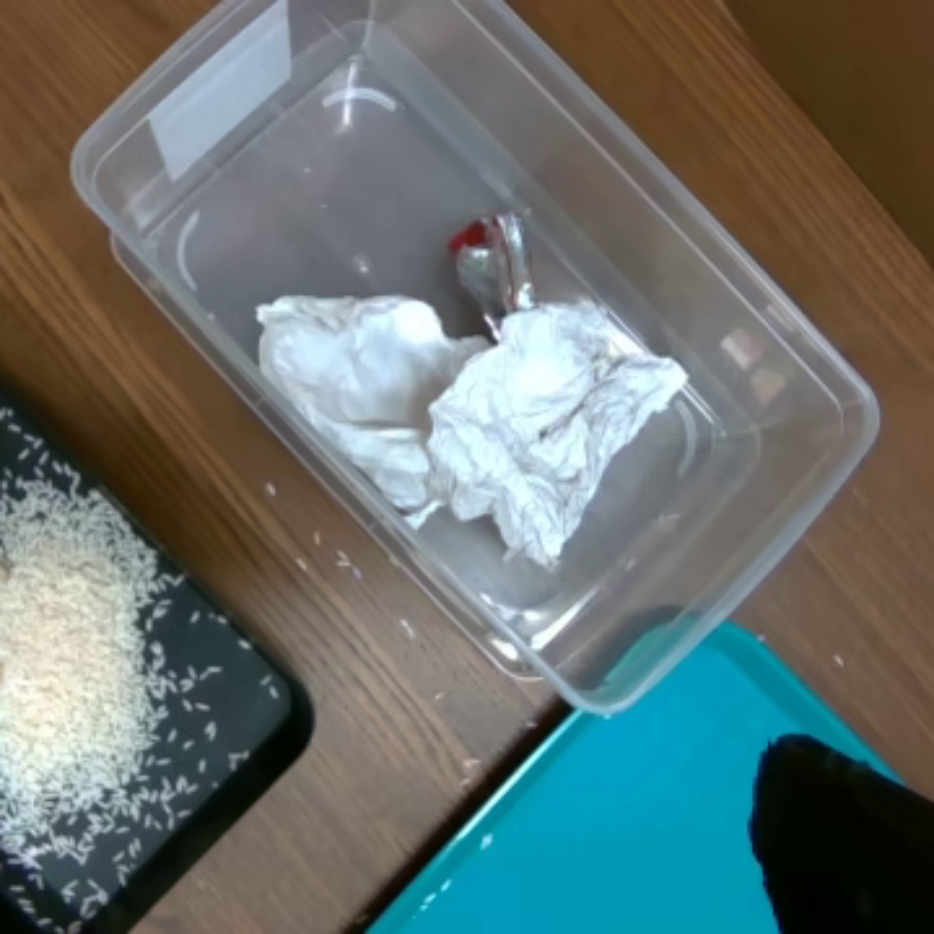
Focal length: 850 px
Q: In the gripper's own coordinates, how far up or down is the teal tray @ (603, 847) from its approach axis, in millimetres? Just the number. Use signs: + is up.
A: -290
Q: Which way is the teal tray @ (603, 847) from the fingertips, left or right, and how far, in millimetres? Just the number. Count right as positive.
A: 127
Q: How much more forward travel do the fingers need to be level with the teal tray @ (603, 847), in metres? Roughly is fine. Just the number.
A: 0.23
